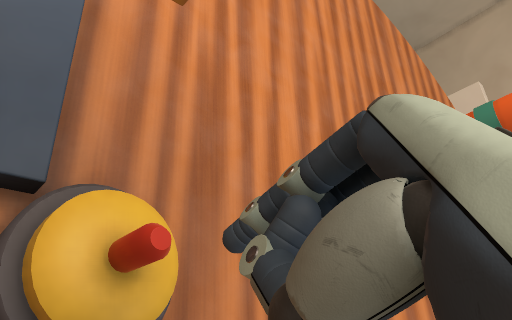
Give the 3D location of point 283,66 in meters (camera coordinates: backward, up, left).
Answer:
(-0.546, 0.131, -0.038)

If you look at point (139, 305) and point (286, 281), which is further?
point (139, 305)

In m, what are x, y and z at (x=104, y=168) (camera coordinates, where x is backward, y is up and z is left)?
(-0.309, -0.007, 0.120)

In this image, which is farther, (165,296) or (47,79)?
(47,79)

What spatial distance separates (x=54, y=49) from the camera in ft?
0.953

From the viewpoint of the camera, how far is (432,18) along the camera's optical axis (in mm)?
3129

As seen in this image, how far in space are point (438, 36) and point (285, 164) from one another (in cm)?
339.0

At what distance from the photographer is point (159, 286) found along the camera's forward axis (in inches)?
9.41

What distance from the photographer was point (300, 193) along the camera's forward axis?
0.441 ft

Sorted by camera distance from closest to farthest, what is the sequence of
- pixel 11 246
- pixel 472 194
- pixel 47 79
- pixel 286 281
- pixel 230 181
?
pixel 472 194 → pixel 286 281 → pixel 11 246 → pixel 47 79 → pixel 230 181

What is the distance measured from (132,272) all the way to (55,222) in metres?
0.052

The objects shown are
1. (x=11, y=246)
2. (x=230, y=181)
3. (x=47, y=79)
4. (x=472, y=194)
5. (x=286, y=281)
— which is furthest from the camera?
(x=230, y=181)

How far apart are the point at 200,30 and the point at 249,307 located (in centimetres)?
30.6

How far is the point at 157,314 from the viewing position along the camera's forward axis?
24.1 cm

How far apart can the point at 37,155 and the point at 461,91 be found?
2633 millimetres

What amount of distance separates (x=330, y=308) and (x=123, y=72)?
0.326 m

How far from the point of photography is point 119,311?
218 millimetres

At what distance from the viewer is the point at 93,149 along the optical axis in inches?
12.17

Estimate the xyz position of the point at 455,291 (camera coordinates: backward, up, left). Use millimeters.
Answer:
(-63, -21, -32)

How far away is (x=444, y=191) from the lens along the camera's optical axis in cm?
7.1

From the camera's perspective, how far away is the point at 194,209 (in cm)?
35.3

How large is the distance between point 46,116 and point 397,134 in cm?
24.9

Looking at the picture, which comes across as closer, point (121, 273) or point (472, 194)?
point (472, 194)
